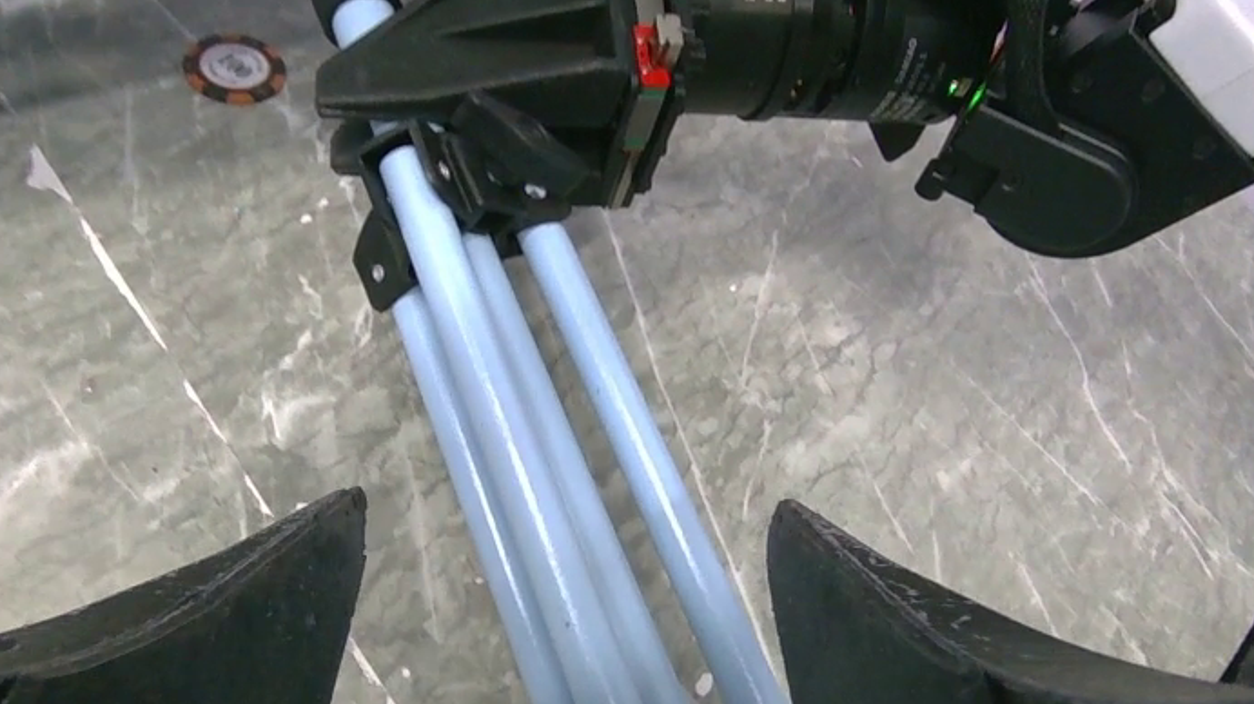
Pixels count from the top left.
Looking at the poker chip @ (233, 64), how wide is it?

4.0 cm wide.

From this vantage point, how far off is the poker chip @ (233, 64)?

I'd say 32.9 cm.

